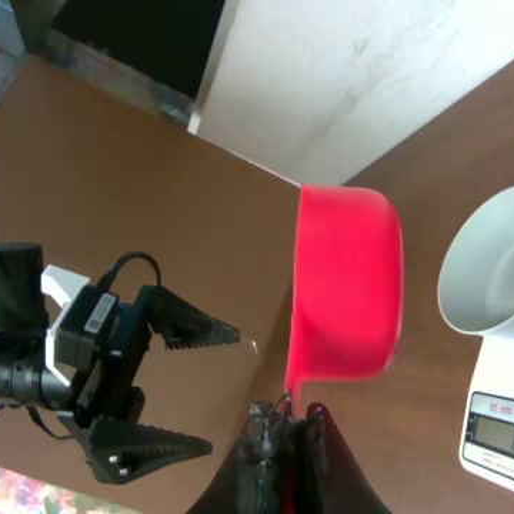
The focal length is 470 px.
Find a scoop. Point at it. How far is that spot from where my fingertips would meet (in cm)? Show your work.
Where the fingertips would meet: at (297, 426), depth ≈ 9.5 cm
Scoop: at (349, 256), depth ≈ 11.3 cm
Forward = object depth - fingertip depth = 11.3 - 9.5 = 1.8 cm
Right of the fingertips ≈ 1.2 cm
Down from the fingertips ≈ -3.5 cm
Total distance = sqrt(forward^2 + right^2 + down^2) = sqrt(1.8^2 + 1.2^2 + (-3.5)^2) = 4.1 cm
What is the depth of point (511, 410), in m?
0.345
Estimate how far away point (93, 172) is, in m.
1.033
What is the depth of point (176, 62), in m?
1.056
